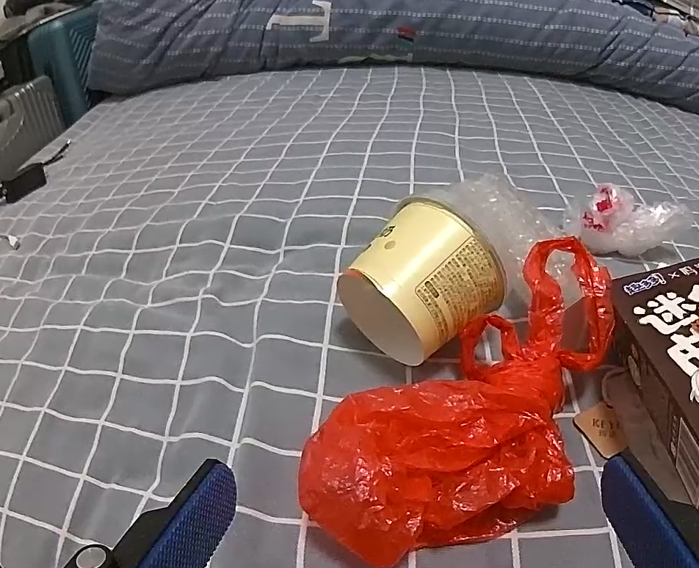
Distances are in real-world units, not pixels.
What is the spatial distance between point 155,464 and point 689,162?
2.361 feet

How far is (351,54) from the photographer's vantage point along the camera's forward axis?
815 millimetres

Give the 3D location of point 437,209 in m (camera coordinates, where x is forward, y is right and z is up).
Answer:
(0.238, 0.046, 0.041)

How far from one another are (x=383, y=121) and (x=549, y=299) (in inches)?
16.70

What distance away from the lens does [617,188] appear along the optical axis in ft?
1.018

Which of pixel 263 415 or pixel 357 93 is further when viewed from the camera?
pixel 357 93

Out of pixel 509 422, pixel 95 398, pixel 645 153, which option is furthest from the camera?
pixel 645 153

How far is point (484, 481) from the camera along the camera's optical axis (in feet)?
0.524

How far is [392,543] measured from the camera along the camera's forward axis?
0.481ft

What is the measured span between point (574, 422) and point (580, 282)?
0.079 metres

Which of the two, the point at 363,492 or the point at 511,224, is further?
the point at 511,224

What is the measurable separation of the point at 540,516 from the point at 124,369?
0.261 metres

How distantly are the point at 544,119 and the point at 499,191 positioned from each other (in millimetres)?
365

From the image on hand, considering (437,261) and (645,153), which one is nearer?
(437,261)

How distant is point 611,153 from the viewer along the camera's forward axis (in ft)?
1.670

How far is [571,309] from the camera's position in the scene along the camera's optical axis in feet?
0.751

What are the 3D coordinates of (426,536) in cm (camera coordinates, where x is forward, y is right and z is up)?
(16.8, 3.1, -10.7)

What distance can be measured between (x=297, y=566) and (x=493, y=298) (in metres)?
0.170

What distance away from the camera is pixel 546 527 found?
17.3 cm

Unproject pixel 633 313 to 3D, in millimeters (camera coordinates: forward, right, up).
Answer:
(205, 149, -12)

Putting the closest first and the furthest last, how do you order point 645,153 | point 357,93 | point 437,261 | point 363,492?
point 363,492 → point 437,261 → point 645,153 → point 357,93

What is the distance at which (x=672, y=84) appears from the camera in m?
0.683

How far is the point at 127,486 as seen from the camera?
209 mm
